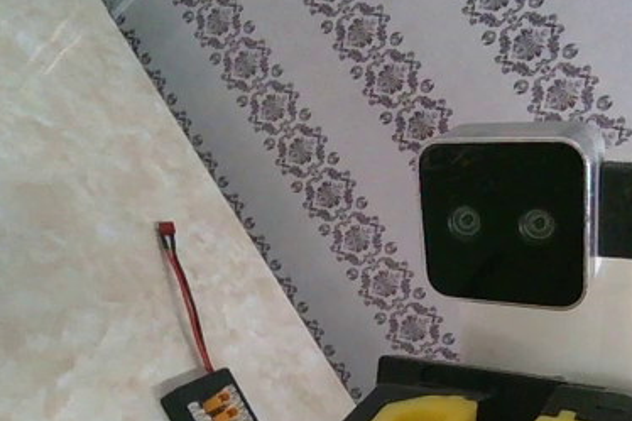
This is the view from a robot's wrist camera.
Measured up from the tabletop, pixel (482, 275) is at 321 millimetres.
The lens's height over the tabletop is 367 millimetres.
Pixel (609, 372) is 333 millimetres above the tabletop.
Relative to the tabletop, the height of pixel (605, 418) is 333 millimetres.
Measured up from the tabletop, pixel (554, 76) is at 341 millimetres.
